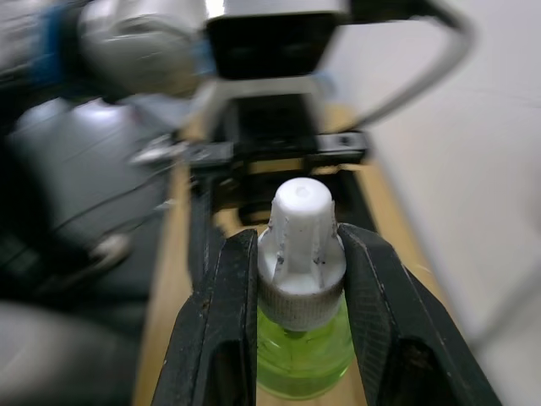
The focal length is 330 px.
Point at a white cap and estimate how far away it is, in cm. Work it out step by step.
Location: (301, 258)
Edge pixels: (301, 178), (301, 330)
Size in the image = 330 - 178 = 152 px
Actual size ~ 4.1 cm
Distance = focal length * actual size / size in the image = 330 * 4.1 / 152 = 8.9 cm
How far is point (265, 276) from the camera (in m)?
0.087
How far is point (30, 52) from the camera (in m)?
0.215
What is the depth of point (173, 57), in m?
0.200
